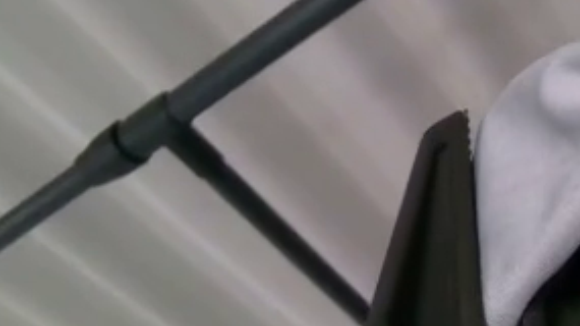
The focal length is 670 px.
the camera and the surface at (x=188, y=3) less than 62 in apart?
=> yes
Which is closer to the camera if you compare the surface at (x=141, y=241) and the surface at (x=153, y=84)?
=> the surface at (x=153, y=84)
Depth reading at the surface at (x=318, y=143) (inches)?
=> 46.0 in
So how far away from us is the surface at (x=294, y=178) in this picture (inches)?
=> 47.5 in
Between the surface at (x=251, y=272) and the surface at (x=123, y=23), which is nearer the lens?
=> the surface at (x=123, y=23)
